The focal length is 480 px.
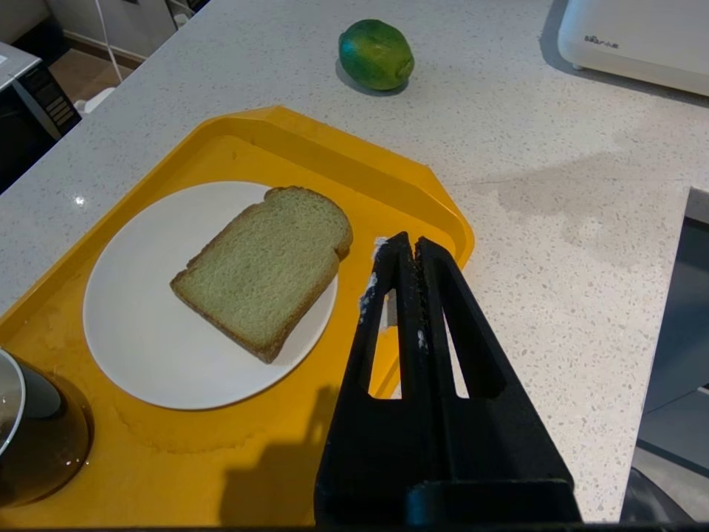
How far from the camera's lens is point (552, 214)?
42.3cm

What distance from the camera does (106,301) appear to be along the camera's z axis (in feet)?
1.28

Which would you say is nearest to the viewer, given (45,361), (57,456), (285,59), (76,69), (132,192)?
(57,456)

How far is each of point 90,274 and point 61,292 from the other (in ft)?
0.10

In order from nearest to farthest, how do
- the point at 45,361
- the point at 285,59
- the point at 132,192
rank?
1. the point at 45,361
2. the point at 132,192
3. the point at 285,59

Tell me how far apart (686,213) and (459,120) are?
24.2 centimetres

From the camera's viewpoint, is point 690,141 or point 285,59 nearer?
point 690,141

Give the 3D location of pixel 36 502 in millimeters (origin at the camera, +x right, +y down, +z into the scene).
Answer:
(-213, 159, 320)

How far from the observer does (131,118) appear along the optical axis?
1.662 ft

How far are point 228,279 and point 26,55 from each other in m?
1.71

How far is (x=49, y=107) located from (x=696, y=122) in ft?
6.19

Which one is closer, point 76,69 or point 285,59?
point 285,59

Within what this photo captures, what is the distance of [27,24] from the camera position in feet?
6.31

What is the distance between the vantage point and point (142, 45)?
1.83m

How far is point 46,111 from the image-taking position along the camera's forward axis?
166.3cm

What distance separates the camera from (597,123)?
478 millimetres

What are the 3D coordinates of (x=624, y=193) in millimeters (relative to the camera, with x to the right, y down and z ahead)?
(251, -67, 432)

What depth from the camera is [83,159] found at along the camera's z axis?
478mm

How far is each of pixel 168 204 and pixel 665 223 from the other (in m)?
0.45

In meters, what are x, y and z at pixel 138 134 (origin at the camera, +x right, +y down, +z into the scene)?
(-0.221, -0.134, 0.494)

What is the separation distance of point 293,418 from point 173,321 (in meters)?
0.13

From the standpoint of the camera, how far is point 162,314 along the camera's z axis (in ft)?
1.26
